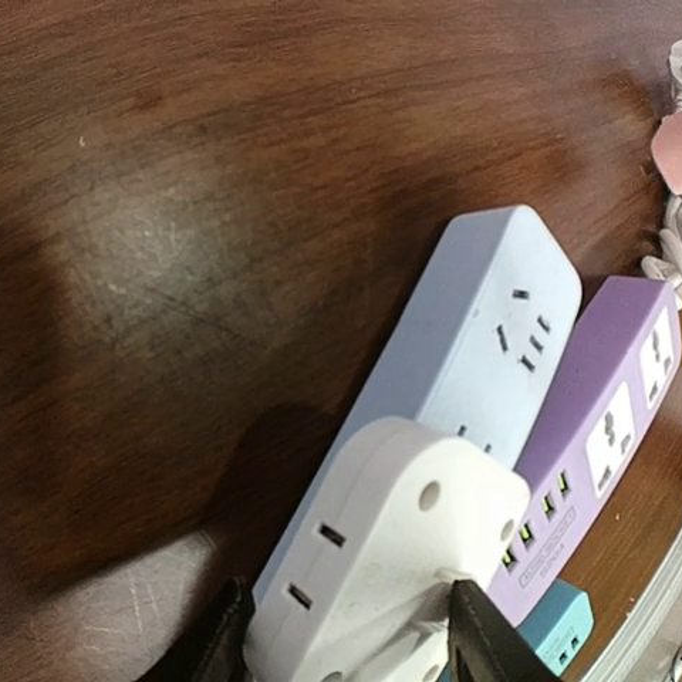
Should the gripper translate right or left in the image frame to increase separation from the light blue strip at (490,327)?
left
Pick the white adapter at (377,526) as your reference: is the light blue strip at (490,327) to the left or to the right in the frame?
right
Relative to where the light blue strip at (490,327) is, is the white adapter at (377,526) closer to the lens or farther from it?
closer
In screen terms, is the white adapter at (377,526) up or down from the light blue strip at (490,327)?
down
